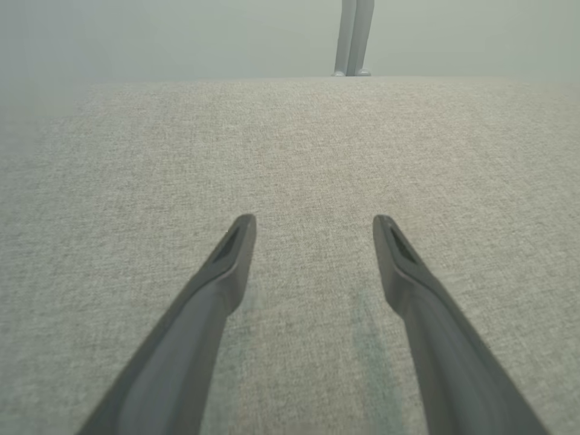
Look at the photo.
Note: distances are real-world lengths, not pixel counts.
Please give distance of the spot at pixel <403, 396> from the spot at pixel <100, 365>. About 0.106 m
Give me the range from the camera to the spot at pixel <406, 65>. About 0.627 m
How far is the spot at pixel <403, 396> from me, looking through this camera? About 0.100 m
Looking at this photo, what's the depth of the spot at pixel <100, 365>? About 0.105 m
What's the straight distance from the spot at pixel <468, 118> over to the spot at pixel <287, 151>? About 0.154 m
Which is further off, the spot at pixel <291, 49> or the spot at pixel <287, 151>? The spot at pixel <291, 49>
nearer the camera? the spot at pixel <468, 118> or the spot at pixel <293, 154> The spot at pixel <293, 154>
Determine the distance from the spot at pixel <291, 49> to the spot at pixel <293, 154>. About 0.453 m
